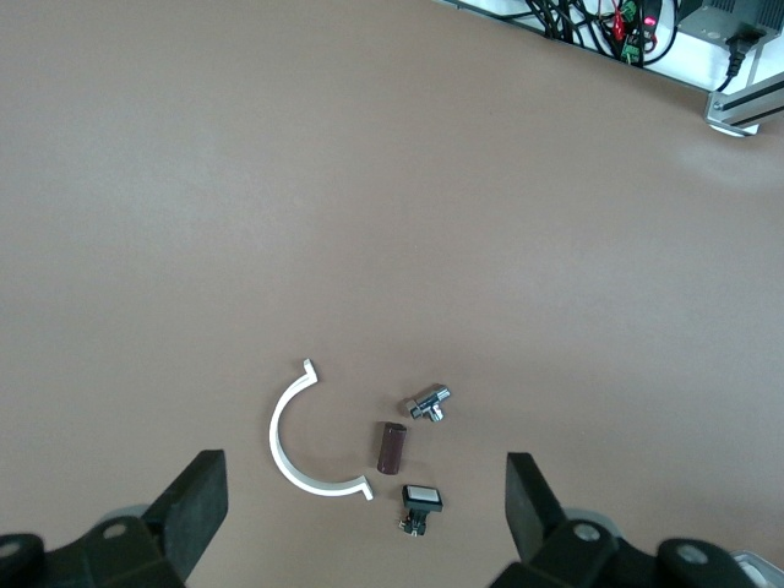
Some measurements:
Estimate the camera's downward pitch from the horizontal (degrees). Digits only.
82
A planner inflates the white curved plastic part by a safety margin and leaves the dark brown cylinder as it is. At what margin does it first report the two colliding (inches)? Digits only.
0.8
